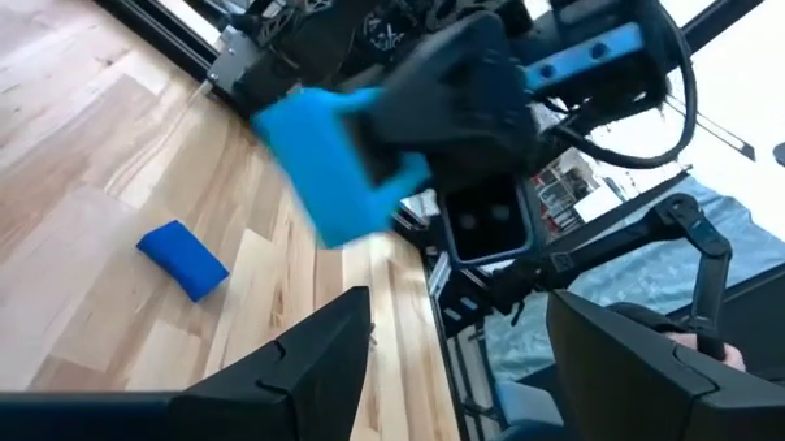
Q: gap between jaw tips and the blue block located at (172, 246)? A rough figure will do.
A: 11 inches
